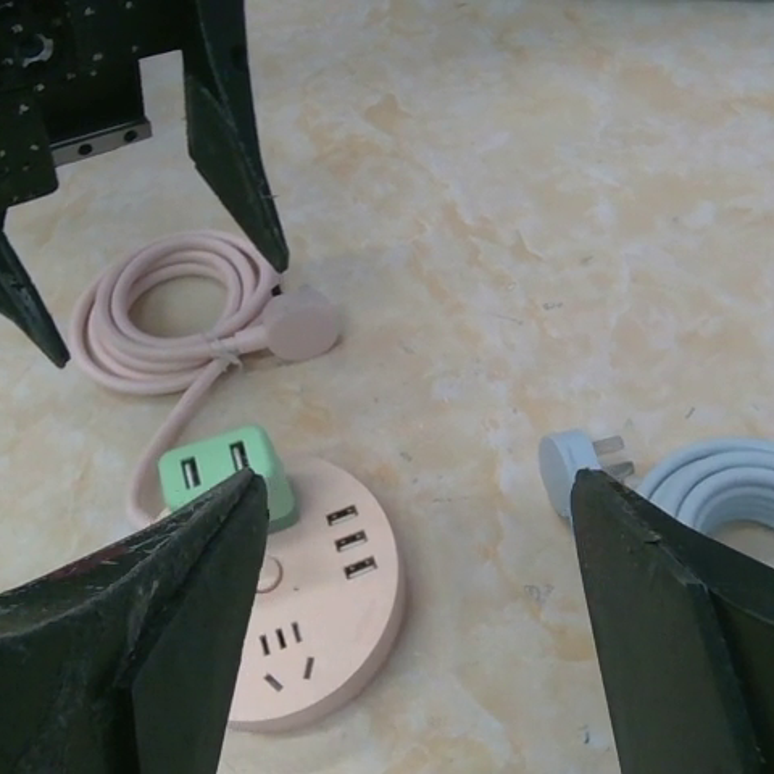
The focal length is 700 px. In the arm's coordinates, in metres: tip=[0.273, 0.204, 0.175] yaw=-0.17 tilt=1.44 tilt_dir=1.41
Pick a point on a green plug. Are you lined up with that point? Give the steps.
Green plug: at (207, 460)
Spot straight below the gripper: (431, 655)
Error right in the picture ~ -0.081 m
Error up in the picture ~ 0.052 m
Picture right, in the arm's axes = (cos(yaw), sin(yaw)) = (cos(-0.17), sin(-0.17)) = (0.986, -0.169)
Picture up, in the arm's axes = (-sin(yaw), cos(yaw)) = (0.169, 0.986)
Move = error right * picture right + error up * picture up = -0.081 * (0.986, -0.169) + 0.052 * (0.169, 0.986) = (-0.071, 0.065) m
Goal = tip + move = (0.273, 0.204) + (-0.071, 0.065) = (0.202, 0.269) m
Length of the move = sqrt((-0.071)**2 + 0.065**2) = 0.096 m
Lined up (within 0.02 m)? 0.096 >= 0.02, so no
